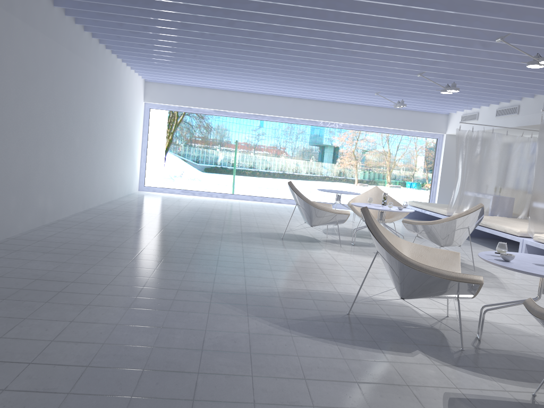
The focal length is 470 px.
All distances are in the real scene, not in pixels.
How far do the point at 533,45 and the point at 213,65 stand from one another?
186 inches

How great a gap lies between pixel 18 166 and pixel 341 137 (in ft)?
30.3

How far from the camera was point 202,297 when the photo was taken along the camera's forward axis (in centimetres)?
332

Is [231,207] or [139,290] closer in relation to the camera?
[139,290]

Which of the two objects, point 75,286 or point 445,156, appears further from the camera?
point 445,156

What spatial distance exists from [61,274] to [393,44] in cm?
433

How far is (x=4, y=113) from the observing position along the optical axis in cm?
433

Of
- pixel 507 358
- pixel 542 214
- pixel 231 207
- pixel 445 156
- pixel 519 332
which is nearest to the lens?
pixel 507 358

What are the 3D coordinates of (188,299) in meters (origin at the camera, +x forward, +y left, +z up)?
(3.25, 0.58, -0.66)

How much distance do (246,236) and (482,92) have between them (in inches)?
187

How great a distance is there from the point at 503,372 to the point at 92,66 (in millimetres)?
6347

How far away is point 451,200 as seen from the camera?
839 centimetres

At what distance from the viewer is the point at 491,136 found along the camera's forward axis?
327 inches

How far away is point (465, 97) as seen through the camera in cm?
850

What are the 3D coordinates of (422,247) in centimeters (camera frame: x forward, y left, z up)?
(352, -112, -33)

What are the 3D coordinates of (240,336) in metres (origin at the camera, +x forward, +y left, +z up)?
(2.68, 0.18, -0.75)

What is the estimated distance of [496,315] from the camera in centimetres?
360

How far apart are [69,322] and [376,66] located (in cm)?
573

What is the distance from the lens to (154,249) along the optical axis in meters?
4.72

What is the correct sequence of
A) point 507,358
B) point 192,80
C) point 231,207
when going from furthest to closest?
1. point 192,80
2. point 231,207
3. point 507,358

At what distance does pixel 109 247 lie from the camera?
4.61m

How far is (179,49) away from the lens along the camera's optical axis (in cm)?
703

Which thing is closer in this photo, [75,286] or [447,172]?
[75,286]
